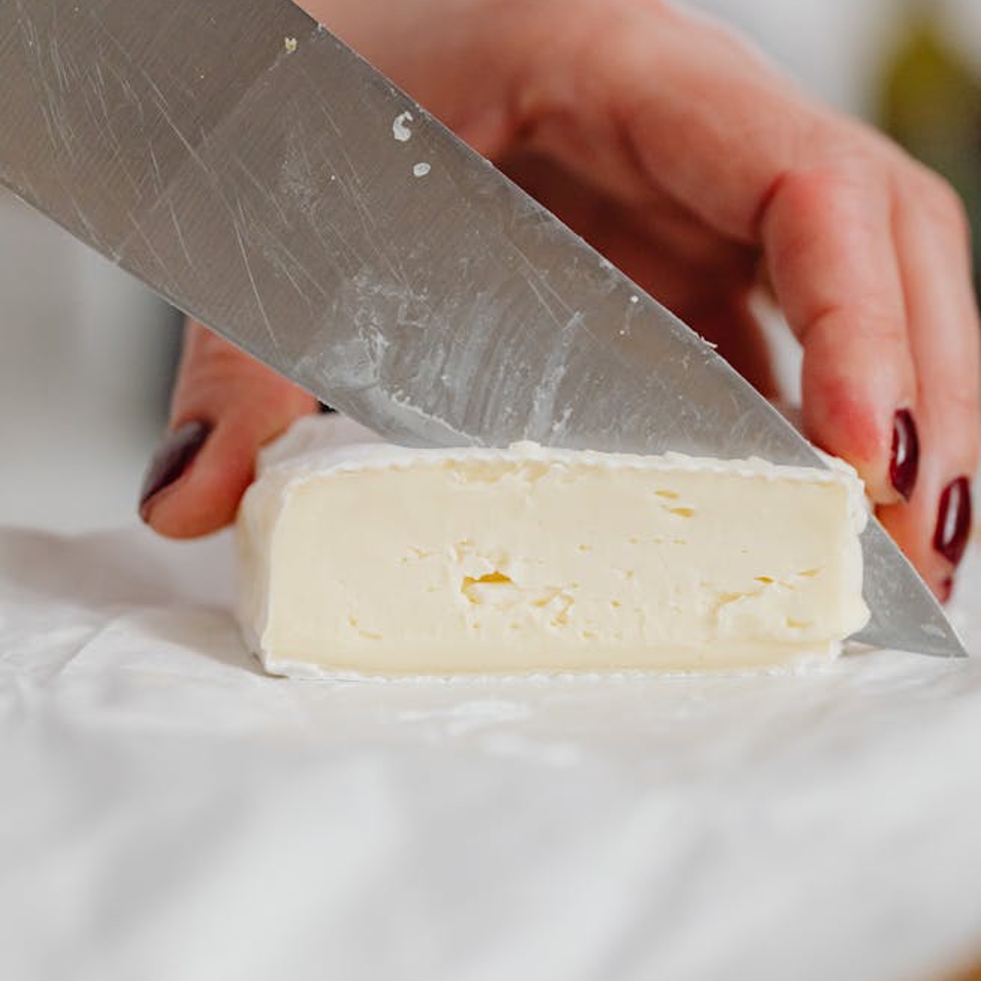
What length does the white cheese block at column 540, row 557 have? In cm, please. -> 8.0 centimeters
